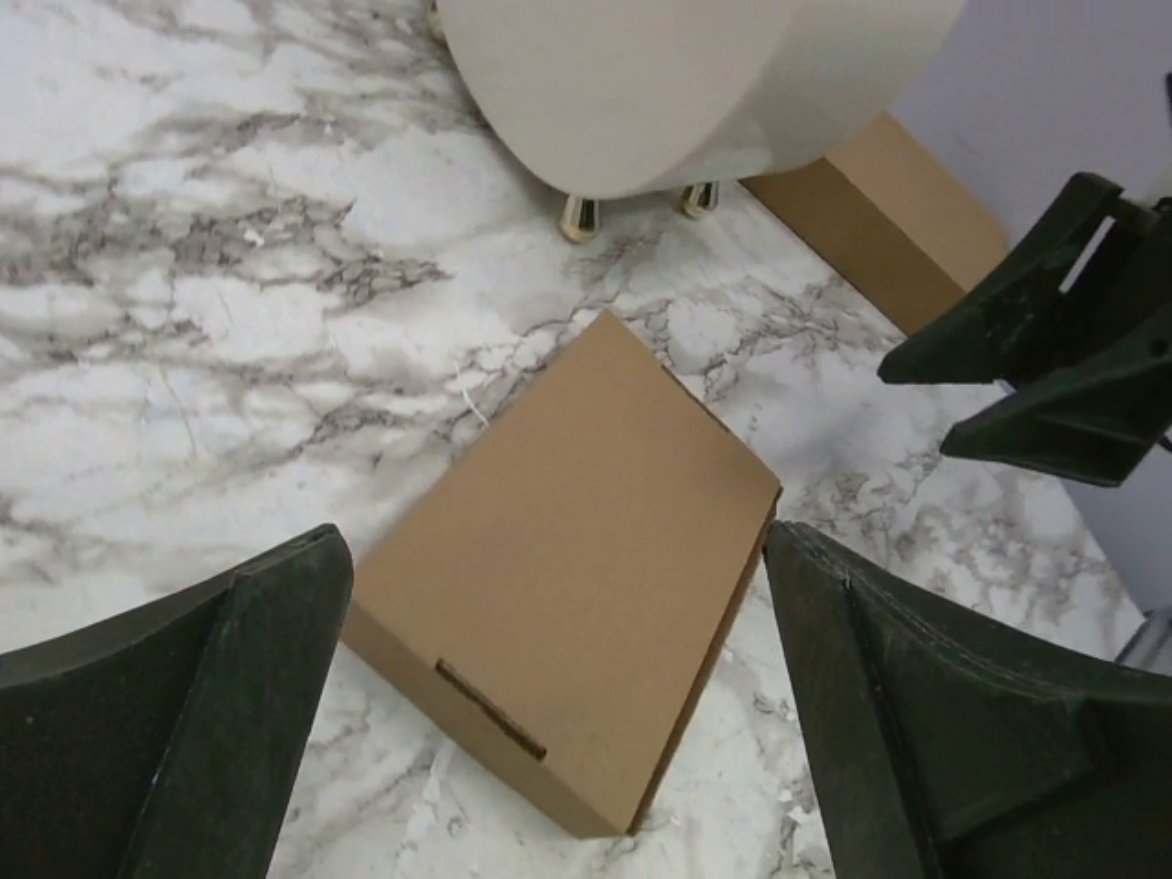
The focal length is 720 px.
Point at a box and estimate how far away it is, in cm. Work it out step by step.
Position in the image: (552, 599)
Edges: (460, 461), (702, 684)
Span in the image = sqrt((702 - 460)^2 + (684 - 461)^2) = 329 px
Actual span: about 13.4 cm
Distance from the camera = focal length * actual span / span in the image = 720 * 13.4 / 329 = 29.3 cm
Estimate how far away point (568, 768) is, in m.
0.248
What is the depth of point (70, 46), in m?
0.299
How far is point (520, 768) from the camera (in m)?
0.251
